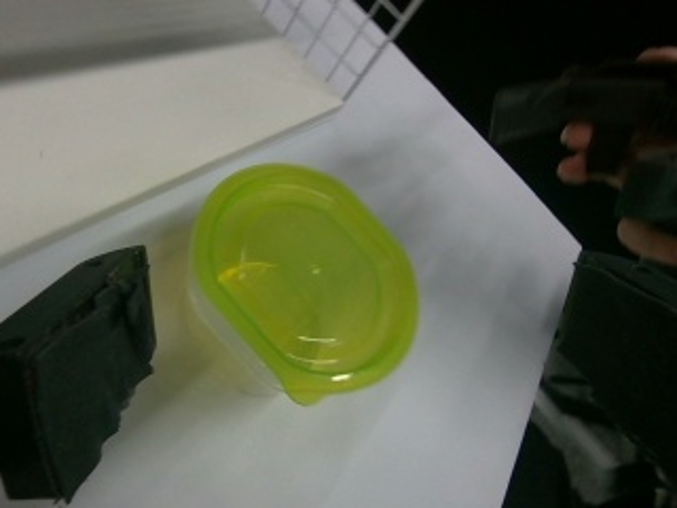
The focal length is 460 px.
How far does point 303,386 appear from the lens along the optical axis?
0.513 feet

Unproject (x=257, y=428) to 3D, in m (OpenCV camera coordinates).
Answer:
(-0.037, 0.078, 0.204)

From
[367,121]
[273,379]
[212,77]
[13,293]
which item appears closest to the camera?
[273,379]

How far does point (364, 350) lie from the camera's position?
0.608 ft

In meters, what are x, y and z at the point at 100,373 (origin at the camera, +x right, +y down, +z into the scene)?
(-0.038, 0.019, 0.071)

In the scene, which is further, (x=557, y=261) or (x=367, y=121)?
(x=557, y=261)

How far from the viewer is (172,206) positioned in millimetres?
239

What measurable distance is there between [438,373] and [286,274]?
0.480 ft

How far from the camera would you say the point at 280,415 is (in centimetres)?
21.4

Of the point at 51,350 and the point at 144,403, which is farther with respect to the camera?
the point at 144,403

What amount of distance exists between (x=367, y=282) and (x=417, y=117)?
0.290 m

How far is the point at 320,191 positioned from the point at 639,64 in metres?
0.183

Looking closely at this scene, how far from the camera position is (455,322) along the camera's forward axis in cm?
32.0

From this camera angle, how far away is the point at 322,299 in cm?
18.8

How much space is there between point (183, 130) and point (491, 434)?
257mm

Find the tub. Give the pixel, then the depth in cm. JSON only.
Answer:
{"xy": [305, 282], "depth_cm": 18.7}

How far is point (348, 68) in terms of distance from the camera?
0.418m

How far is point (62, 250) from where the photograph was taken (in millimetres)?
195
